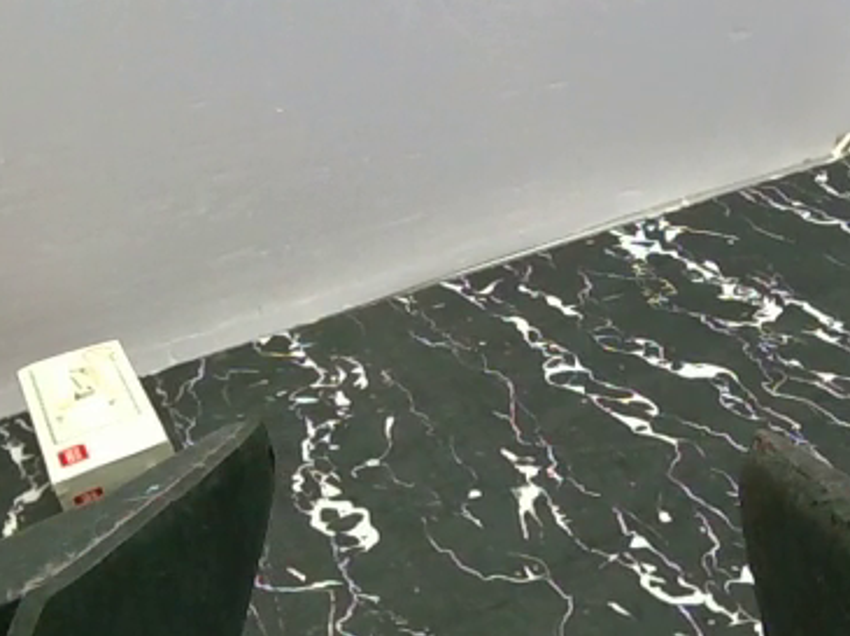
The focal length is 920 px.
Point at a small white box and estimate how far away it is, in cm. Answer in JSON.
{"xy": [101, 436], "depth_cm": 43.1}
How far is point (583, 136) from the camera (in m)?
0.668
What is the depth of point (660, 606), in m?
0.378
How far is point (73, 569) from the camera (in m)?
0.086
